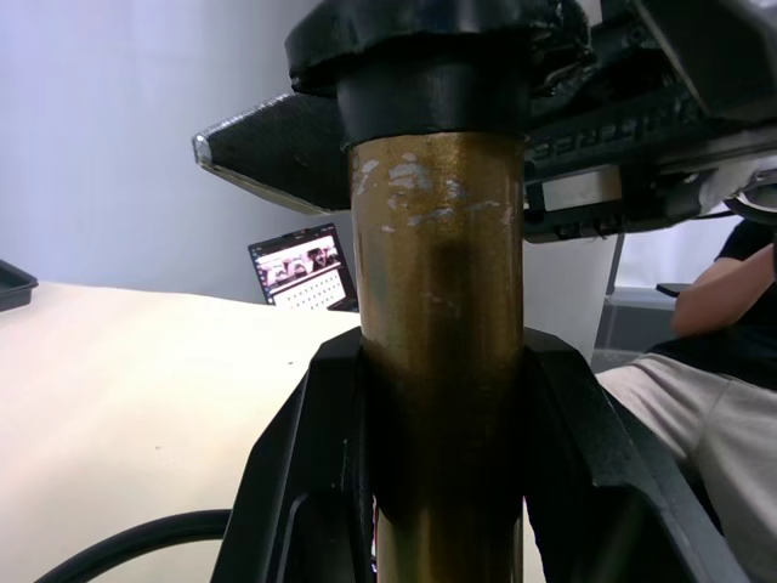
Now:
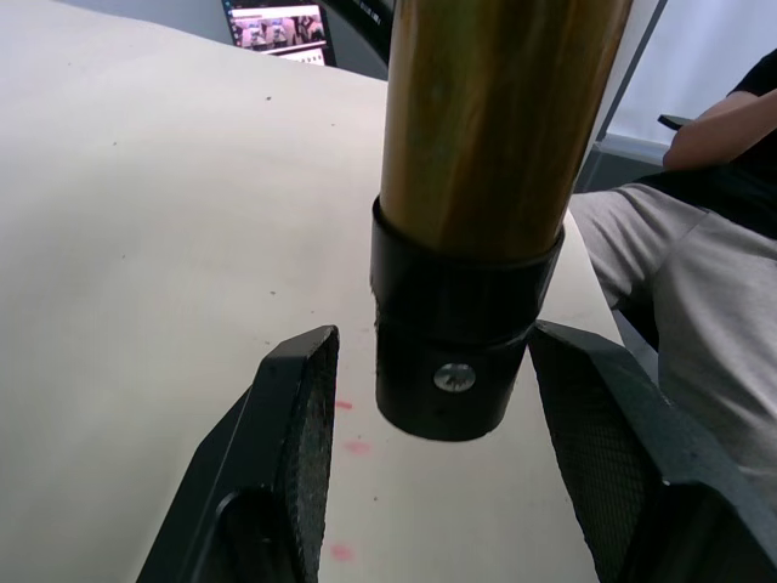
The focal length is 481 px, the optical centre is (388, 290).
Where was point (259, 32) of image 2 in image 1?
[282, 270]
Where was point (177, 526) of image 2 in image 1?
on the gripper
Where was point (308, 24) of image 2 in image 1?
[324, 254]
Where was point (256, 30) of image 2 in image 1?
[279, 269]
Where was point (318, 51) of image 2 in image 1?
[334, 272]
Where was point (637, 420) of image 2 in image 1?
on the gripper
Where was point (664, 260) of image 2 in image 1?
[701, 436]
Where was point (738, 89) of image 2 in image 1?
[722, 255]
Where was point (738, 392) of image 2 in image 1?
out of view
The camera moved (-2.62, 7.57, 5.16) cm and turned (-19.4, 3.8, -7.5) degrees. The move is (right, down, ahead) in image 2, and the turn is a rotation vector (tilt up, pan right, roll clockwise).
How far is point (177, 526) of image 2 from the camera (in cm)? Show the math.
Match in image 1: it moves with the camera, so can't triangulate
Depth ~ 5.6 cm
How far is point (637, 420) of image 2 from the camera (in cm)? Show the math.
Match in image 1: it moves with the camera, so can't triangulate
Depth ~ 6.1 cm
